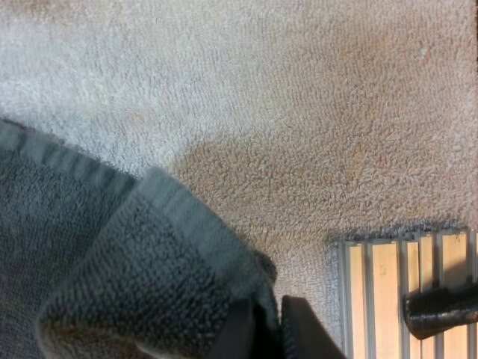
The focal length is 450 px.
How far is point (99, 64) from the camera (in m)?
0.224
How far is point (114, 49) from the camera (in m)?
0.224
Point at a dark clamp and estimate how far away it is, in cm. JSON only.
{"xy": [441, 308], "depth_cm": 23.1}
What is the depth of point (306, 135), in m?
0.237
